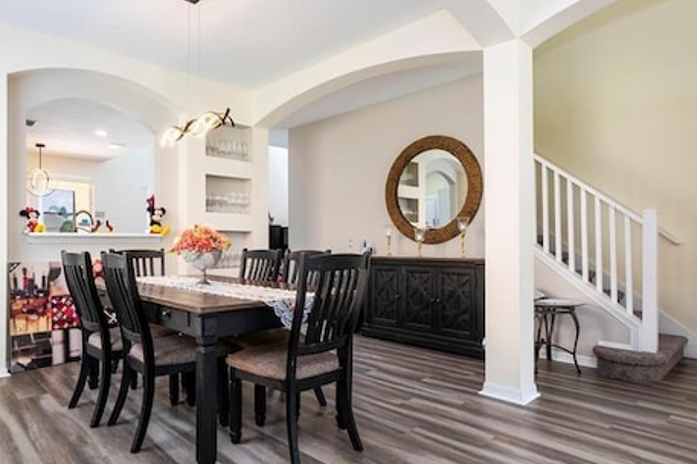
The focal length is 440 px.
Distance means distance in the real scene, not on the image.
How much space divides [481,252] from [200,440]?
12.0ft

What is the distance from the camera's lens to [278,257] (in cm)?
340

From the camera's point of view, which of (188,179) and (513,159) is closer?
(513,159)

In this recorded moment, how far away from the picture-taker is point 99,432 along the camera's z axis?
2.29 metres

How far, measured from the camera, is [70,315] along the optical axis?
145 inches

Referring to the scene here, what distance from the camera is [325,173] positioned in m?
6.30

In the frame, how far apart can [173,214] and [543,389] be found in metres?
3.85

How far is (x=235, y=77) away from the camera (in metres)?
4.67

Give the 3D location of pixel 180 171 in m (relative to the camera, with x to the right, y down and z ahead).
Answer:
(-1.85, -0.66, 4.68)

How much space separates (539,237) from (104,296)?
4083mm

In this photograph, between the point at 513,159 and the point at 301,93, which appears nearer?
the point at 513,159

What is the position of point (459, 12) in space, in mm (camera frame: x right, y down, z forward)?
(675, -1365, 2880)

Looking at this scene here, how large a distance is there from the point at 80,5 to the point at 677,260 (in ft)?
17.9

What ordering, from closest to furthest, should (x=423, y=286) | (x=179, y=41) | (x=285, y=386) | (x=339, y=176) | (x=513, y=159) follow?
1. (x=285, y=386)
2. (x=513, y=159)
3. (x=179, y=41)
4. (x=423, y=286)
5. (x=339, y=176)

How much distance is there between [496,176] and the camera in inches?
125

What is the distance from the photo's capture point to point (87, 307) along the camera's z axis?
2.59 meters

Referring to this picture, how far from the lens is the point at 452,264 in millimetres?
4311

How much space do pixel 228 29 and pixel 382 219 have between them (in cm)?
289

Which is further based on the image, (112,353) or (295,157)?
(295,157)

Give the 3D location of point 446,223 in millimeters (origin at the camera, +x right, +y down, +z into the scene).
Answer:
(1039, -91, 5030)

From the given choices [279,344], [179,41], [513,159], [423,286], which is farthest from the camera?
[423,286]

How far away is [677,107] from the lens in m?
4.31

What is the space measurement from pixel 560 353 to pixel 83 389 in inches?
152
